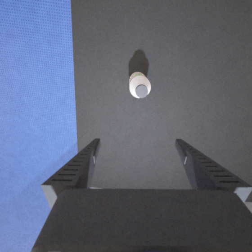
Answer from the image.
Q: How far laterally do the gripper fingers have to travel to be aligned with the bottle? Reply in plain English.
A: Roughly 1.9 centimetres to the right.
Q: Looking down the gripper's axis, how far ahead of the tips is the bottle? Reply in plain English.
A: 20.8 centimetres from the fingertips.
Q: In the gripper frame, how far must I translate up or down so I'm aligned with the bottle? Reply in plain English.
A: Approximately 0.9 centimetres up.
